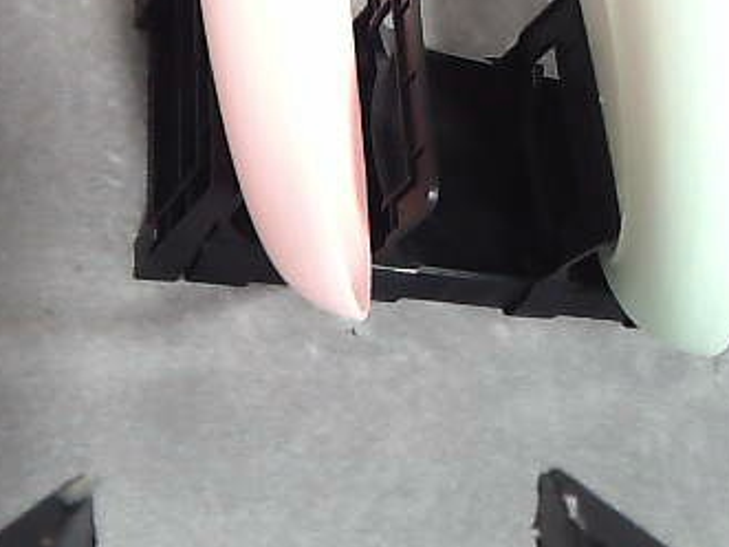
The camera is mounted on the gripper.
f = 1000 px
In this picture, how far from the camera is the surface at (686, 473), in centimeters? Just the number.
44.6
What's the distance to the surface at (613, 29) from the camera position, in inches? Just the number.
12.9
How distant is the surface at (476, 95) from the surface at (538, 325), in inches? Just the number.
4.2
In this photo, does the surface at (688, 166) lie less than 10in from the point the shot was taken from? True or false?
false
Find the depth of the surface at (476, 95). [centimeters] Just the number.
45.3
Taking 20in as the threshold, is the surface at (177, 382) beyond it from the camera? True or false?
false
